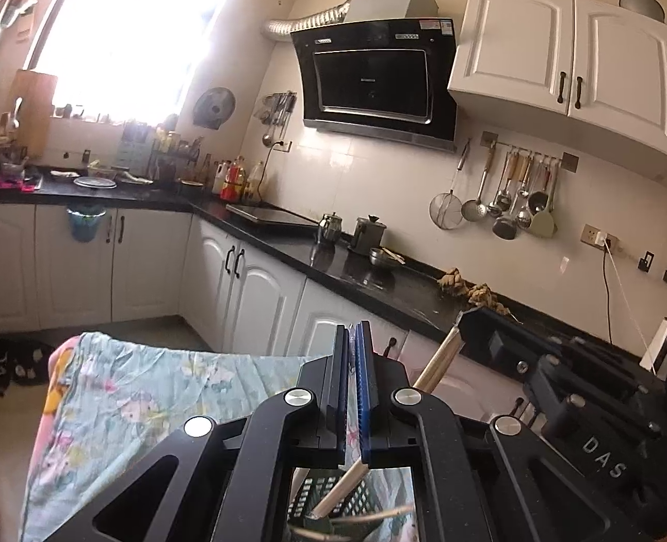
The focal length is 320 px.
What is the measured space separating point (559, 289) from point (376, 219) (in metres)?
0.853

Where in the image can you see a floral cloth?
[141, 397]

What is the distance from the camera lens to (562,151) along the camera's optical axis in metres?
0.972

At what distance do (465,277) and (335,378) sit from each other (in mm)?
1294

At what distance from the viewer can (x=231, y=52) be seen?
5.659 feet

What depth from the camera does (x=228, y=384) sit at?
601 mm

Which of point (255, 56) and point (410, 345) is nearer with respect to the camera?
point (410, 345)

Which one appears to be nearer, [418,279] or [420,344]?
[420,344]

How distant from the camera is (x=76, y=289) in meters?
1.099

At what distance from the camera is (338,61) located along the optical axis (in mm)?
1296

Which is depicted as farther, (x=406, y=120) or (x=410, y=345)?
(x=406, y=120)

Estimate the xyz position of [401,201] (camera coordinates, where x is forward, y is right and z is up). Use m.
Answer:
(1.418, 0.312, 0.320)

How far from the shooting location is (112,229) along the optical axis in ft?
3.828

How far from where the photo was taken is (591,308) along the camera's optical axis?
3.087ft

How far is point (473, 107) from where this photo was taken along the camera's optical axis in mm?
1025

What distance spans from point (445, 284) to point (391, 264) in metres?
0.221

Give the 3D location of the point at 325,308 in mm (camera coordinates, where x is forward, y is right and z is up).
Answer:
(1008, -25, -119)

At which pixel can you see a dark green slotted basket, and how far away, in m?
(316, 492), 0.324 m

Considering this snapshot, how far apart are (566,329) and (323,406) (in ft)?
4.263
